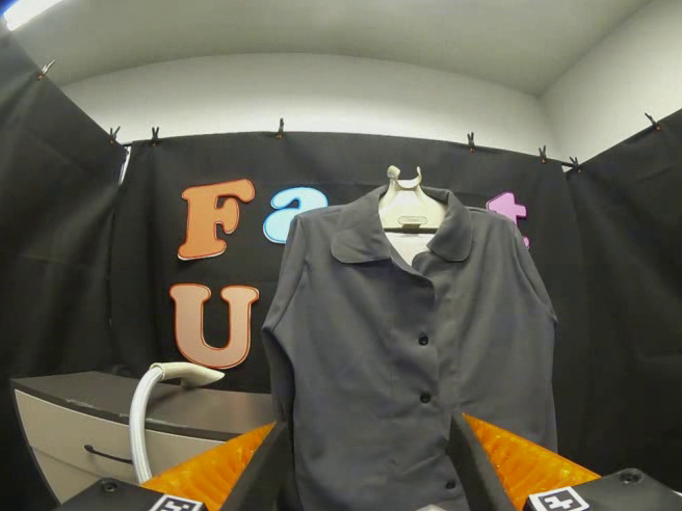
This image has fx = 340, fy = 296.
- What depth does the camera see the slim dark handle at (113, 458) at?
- 0.36 meters or so.
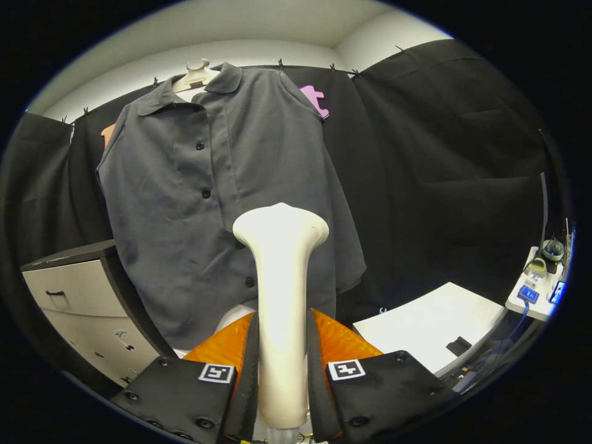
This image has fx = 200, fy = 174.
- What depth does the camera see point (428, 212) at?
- 0.91 meters or so.
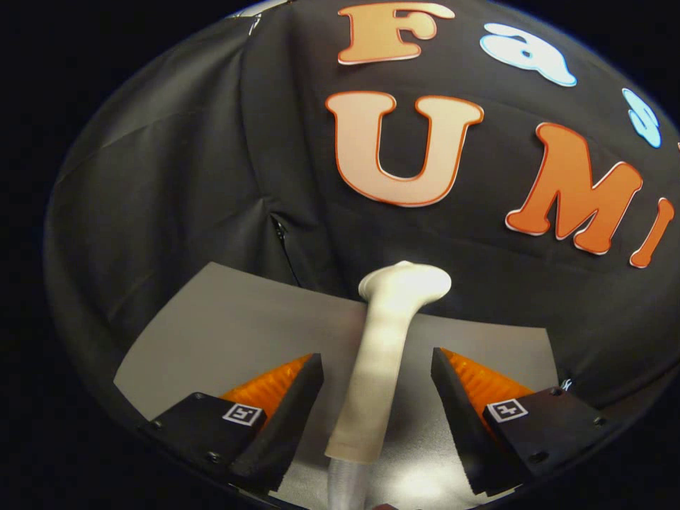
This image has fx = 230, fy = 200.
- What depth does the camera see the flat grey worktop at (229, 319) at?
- 0.27 meters or so.
